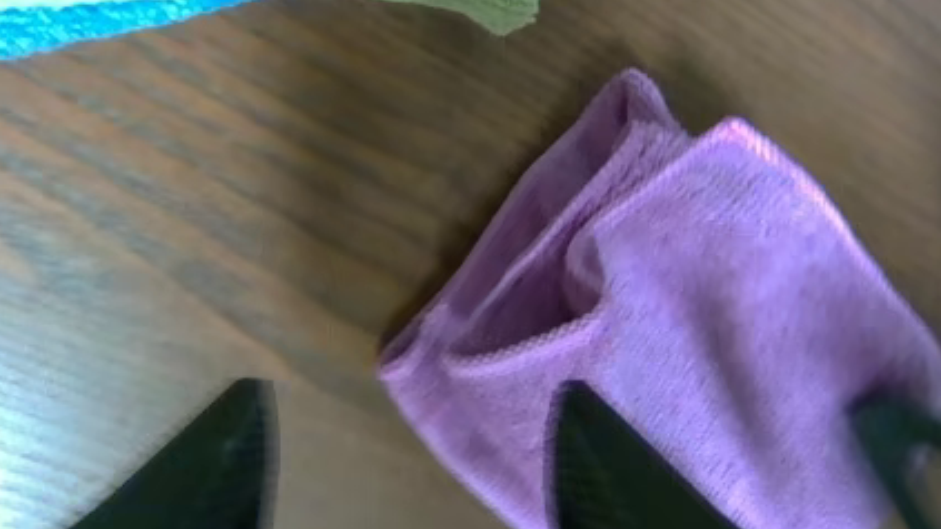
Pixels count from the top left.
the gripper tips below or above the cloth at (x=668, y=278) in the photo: below
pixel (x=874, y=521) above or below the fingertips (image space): below
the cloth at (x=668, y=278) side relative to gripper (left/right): right
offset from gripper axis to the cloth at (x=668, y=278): right 72 millimeters, down 42 millimeters
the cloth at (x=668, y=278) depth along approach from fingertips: 90 millimeters
